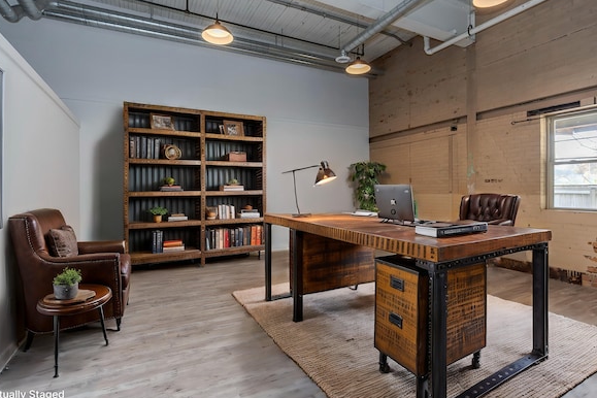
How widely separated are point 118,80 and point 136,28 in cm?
80

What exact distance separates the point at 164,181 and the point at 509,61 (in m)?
5.12

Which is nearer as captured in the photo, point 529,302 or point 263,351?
point 263,351

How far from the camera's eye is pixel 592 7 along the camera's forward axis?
11.3 feet

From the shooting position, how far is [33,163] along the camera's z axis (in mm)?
2625

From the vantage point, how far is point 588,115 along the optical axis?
3.69 metres

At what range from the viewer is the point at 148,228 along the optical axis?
456cm

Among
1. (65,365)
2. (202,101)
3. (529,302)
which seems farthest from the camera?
(202,101)

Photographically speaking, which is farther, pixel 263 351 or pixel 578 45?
pixel 578 45

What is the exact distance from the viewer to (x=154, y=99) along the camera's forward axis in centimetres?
486

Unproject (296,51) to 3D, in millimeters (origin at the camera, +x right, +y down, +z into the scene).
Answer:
(-34, -2539, 5424)

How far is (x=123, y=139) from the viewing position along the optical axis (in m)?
4.56

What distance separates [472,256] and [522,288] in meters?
2.63

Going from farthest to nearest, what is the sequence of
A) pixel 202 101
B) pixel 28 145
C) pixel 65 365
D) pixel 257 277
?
pixel 202 101
pixel 257 277
pixel 28 145
pixel 65 365

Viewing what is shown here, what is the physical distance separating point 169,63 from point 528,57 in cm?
503

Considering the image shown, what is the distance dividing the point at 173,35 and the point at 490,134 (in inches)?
188

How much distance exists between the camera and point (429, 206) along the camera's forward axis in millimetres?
5502

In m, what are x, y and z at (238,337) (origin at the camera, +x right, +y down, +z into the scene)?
(-0.45, 1.04, 2.41)

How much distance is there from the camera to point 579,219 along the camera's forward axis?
3.70 m

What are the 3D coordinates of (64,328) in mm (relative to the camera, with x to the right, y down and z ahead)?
(-1593, 880, 2183)

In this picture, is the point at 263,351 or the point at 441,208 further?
the point at 441,208

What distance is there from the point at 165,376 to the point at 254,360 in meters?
0.53

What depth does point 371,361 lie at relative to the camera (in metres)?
2.03
